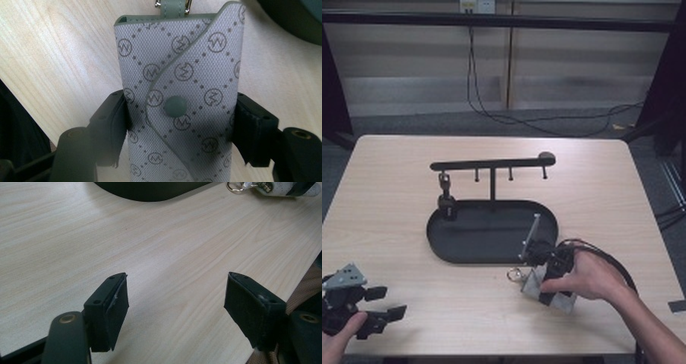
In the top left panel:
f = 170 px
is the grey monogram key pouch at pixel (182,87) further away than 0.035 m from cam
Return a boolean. True
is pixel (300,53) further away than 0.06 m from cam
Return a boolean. True
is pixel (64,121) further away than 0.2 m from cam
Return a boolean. False
